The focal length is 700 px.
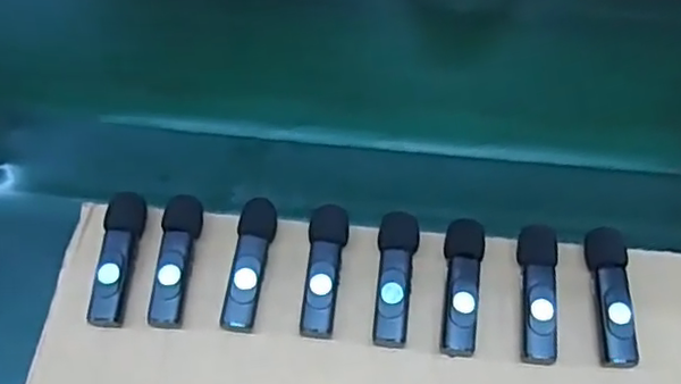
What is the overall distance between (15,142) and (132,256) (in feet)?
0.405

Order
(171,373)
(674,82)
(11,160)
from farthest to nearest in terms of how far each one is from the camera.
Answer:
(674,82) → (11,160) → (171,373)

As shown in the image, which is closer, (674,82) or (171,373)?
(171,373)

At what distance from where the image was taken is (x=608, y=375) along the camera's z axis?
329mm

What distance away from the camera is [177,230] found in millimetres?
345

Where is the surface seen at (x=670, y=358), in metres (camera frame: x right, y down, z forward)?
(0.155, 0.078, 0.332)

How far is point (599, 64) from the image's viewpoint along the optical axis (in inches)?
19.60

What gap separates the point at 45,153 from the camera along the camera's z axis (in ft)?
1.333

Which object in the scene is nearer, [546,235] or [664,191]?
[546,235]

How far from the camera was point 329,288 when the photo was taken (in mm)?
328

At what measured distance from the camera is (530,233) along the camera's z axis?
1.134 feet

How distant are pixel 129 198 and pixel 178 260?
4.5 centimetres

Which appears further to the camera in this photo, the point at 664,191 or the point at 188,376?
the point at 664,191

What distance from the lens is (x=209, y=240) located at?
1.160ft

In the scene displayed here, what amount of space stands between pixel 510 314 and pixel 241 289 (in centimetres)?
12.9

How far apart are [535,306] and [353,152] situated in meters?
0.140

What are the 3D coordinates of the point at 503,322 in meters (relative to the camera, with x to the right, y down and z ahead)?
(0.078, 0.062, 0.337)

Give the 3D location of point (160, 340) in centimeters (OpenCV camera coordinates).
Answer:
(-8.4, 6.9, 32.8)

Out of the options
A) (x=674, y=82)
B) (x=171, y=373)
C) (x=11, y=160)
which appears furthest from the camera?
(x=674, y=82)

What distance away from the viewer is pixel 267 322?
336mm

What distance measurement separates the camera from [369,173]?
1.313ft

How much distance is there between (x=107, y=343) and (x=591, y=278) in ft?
0.757

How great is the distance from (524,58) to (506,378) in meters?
0.268
